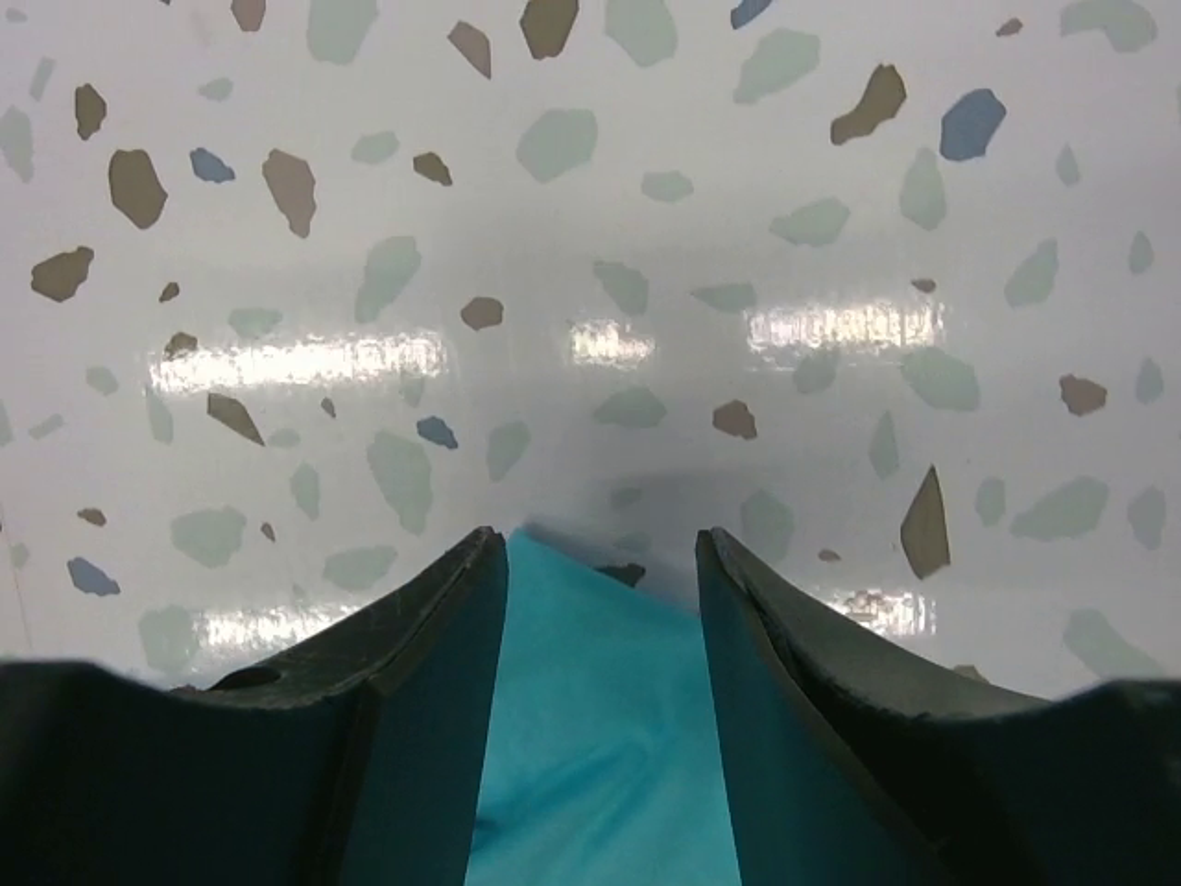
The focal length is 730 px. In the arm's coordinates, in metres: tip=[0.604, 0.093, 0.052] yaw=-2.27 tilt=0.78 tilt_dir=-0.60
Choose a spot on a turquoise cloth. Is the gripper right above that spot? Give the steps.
Turquoise cloth: pixel (604, 792)
Where the gripper would land: (612, 513)
Offset right in the picture ~ -0.003 m
Offset up in the picture ~ -0.076 m
Picture right, in the arm's axes = (cos(yaw), sin(yaw)) = (cos(-2.27), sin(-2.27)) = (-0.644, -0.765)
Picture up, in the arm's axes = (-sin(yaw), cos(yaw)) = (0.765, -0.644)
Move = offset right * picture right + offset up * picture up = -0.003 * (-0.644, -0.765) + (-0.076) * (0.765, -0.644) = (-0.056, 0.051) m
Target = tip + move = (0.604, 0.093) + (-0.056, 0.051) = (0.548, 0.144) m
Length of the move = sqrt((-0.056)**2 + 0.051**2) = 0.076 m
Lined up (within 0.02 m)? 0.076 >= 0.02, so no
